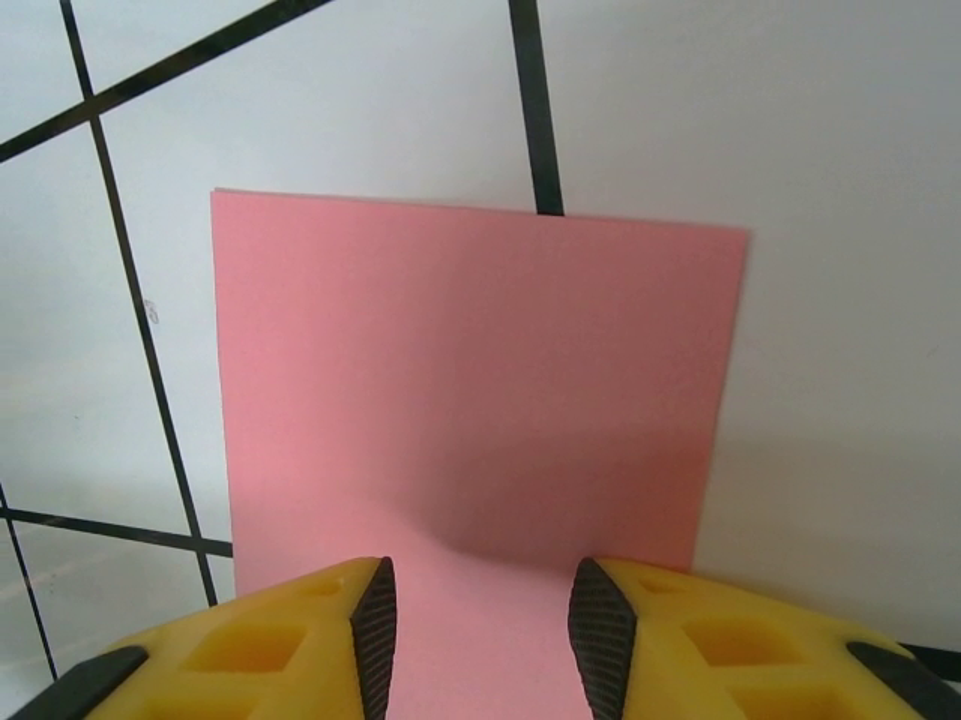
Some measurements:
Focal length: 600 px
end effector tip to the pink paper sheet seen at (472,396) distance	3 cm
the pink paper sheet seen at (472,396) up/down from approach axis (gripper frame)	up 3 cm
